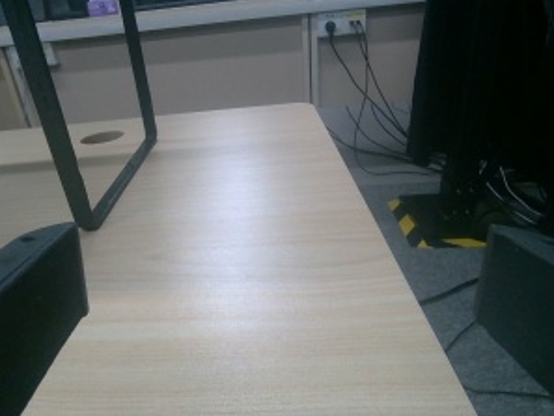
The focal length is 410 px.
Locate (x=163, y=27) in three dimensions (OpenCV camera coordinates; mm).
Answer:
(-437, -694, 1521)

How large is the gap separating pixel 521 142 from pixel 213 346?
4.198ft

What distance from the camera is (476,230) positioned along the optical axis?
4.003ft

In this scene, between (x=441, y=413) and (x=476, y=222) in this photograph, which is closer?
(x=441, y=413)

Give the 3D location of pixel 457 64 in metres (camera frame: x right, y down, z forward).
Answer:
(0.503, -0.402, 1.179)

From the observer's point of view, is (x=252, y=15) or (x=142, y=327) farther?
(x=252, y=15)

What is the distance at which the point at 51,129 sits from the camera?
252 mm

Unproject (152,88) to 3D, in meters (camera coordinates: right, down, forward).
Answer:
(-0.518, -0.494, 1.640)

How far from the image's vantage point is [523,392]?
79.3 centimetres

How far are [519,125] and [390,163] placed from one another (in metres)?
0.519

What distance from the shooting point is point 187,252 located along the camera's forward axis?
0.263m

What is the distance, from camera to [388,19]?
1.554 metres

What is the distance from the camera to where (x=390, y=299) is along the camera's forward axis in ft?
0.700

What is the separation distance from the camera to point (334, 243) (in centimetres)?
26.4

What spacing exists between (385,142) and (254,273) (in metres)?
1.622

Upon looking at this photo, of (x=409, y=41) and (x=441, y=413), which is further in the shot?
(x=409, y=41)

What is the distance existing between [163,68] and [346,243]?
1547 mm

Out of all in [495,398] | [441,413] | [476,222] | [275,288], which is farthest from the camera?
[476,222]

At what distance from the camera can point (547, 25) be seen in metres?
1.070

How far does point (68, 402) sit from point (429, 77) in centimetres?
125.3

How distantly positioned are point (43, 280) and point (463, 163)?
124.1 centimetres

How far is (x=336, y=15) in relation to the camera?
1.532 metres

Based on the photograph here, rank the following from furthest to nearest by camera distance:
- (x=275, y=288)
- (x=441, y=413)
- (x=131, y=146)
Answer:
(x=131, y=146) → (x=275, y=288) → (x=441, y=413)
